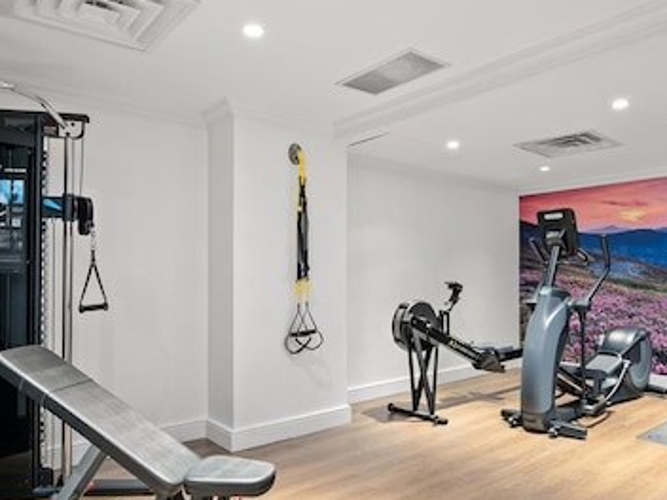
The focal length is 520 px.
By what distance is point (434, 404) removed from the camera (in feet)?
16.1

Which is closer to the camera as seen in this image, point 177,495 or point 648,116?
point 177,495

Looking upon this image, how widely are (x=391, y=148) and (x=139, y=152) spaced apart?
236 centimetres

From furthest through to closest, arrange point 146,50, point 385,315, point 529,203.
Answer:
point 529,203 > point 385,315 > point 146,50

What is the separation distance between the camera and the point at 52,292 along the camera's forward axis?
11.9 ft

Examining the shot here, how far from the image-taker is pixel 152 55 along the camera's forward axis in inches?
125

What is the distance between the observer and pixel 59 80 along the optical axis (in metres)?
3.56

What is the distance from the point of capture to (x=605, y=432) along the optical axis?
4.22 m

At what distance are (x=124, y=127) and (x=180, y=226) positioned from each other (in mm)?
820

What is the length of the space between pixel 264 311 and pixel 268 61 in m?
1.85

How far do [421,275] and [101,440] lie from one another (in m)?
4.50

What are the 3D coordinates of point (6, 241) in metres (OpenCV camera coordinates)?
(-1.88, -0.04, 3.13)

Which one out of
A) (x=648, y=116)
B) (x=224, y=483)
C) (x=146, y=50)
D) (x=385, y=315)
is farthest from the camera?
(x=385, y=315)

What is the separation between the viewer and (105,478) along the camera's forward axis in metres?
3.35

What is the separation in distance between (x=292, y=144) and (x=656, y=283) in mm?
4542

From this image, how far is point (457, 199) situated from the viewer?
21.6 feet

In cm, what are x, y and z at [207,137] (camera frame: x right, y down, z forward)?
(-102, -91, 437)

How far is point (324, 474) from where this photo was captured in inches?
134

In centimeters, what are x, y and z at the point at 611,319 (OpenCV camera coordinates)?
(345, 86, 627)

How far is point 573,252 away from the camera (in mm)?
4407

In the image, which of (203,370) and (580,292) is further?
(580,292)

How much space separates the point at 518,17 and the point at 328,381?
312 cm
